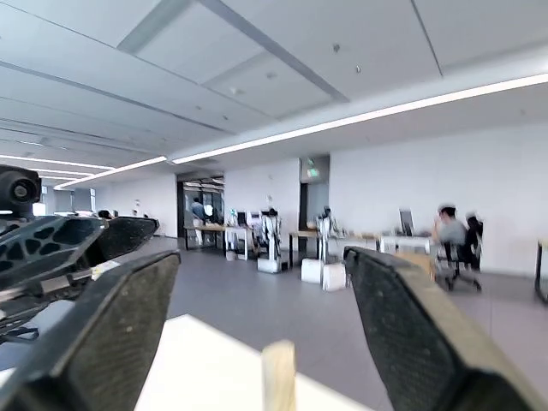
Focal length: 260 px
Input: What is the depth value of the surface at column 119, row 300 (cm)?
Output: 6.3 cm
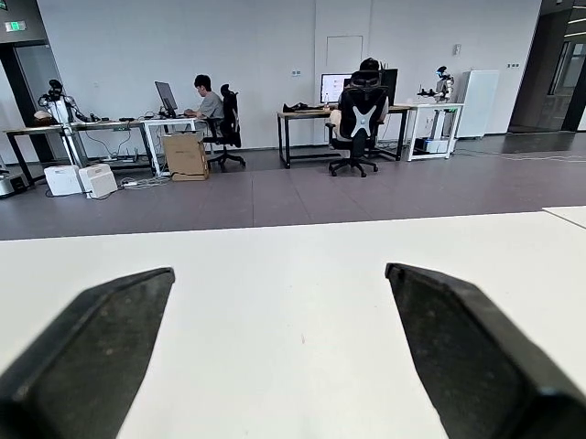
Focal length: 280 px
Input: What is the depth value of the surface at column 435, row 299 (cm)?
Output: 7.2 cm
